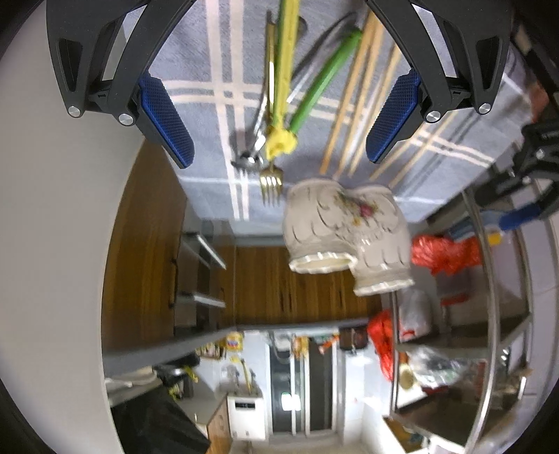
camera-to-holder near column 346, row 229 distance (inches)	8.8
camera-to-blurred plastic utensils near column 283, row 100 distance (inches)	5.1
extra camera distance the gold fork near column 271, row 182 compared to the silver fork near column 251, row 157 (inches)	2.5
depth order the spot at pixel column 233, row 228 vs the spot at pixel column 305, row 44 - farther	spot at pixel column 233, row 228
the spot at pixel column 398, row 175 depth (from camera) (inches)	9.5
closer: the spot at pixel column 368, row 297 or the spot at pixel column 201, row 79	spot at pixel column 201, row 79
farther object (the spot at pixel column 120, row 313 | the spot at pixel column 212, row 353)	spot at pixel column 212, row 353
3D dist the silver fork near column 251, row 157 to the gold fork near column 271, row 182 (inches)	2.6
